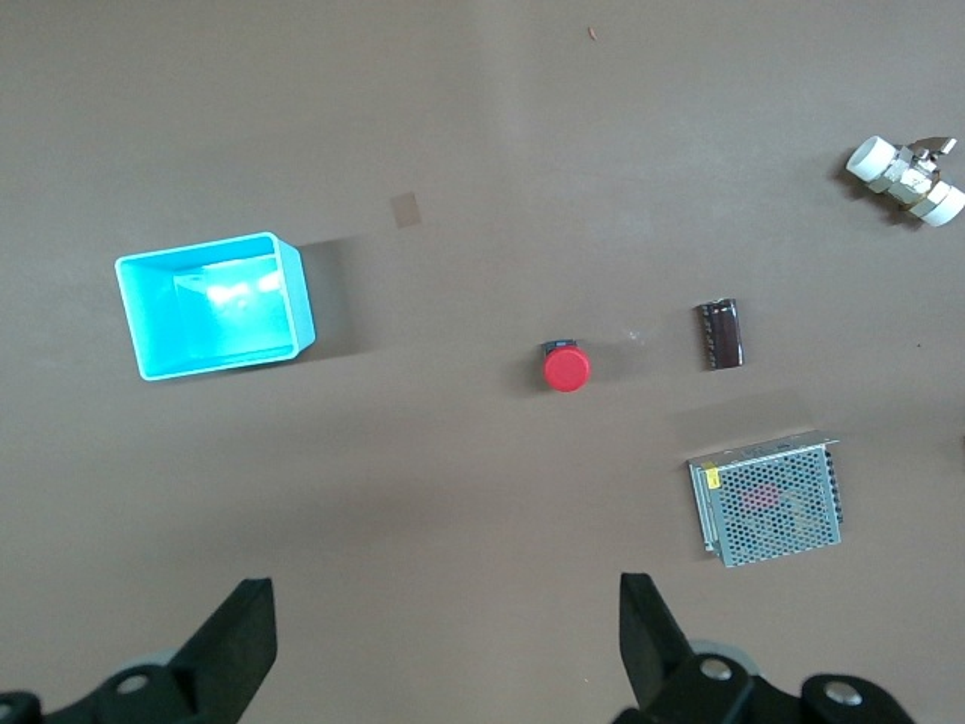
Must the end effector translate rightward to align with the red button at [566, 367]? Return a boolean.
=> True
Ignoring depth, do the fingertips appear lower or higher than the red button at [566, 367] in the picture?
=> In the picture, the fingertips appear lower than the red button at [566, 367].
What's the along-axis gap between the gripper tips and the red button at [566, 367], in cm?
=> Something like 33 centimeters.
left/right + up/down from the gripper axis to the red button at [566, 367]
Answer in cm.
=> Go 8 centimeters to the right and 3 centimeters up.
